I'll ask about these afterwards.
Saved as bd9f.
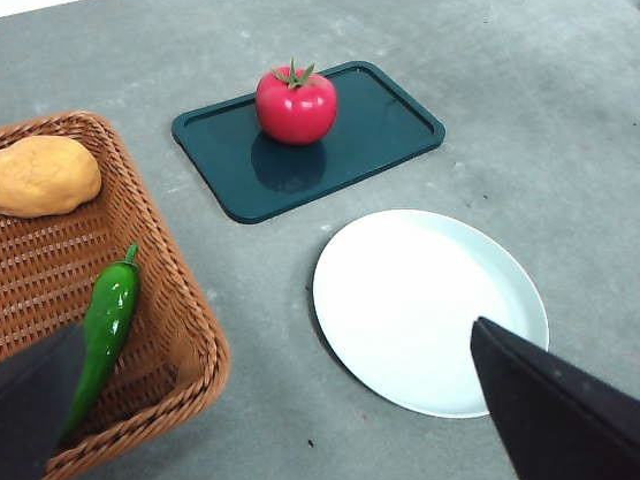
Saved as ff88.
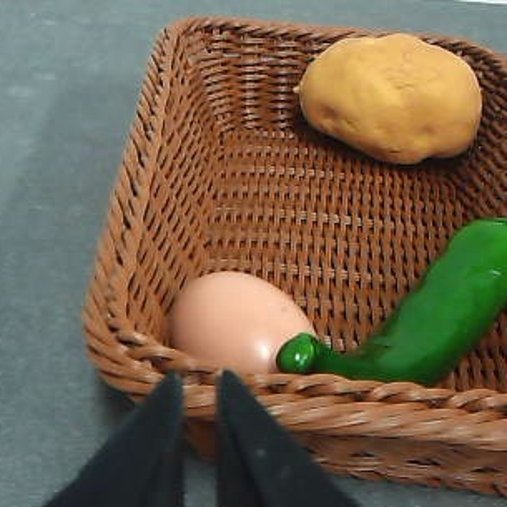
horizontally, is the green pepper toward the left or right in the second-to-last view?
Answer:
left
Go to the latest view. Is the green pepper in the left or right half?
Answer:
right
